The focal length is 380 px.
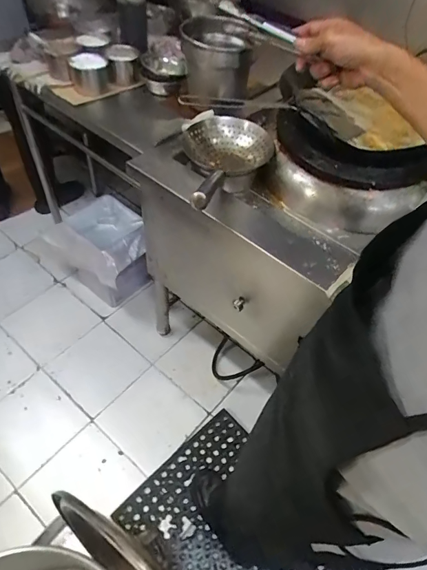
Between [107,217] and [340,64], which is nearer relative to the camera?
[340,64]

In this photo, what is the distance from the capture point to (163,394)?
55.91 inches

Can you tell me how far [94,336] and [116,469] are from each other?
507 mm

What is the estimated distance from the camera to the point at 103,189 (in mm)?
2072

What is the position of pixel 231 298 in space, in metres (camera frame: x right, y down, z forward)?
(0.052, 0.038, 1.083)

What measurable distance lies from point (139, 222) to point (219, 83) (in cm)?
57.4

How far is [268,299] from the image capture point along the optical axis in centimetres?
109.1

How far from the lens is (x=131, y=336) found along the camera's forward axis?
1.55m

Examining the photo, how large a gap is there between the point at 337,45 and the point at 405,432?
49.2 cm

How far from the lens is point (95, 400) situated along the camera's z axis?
137.4 cm

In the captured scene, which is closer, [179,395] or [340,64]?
[340,64]

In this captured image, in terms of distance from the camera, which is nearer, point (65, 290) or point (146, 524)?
point (146, 524)

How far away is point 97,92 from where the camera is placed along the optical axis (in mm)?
1160

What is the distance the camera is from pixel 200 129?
98.1cm

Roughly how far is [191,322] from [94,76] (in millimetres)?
935

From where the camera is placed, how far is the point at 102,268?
1365mm

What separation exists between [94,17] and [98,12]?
50 millimetres

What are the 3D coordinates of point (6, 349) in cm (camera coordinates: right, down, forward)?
(-79.0, 24.7, 147.6)

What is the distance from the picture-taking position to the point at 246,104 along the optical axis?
1.20 m

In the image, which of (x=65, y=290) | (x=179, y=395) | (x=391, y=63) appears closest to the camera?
(x=391, y=63)

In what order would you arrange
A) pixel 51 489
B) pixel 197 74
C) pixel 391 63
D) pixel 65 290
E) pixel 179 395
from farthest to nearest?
pixel 65 290, pixel 179 395, pixel 51 489, pixel 197 74, pixel 391 63

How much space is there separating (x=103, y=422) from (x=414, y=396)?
1280 mm

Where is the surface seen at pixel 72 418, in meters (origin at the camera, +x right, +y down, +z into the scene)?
(-0.493, 0.470, 1.344)
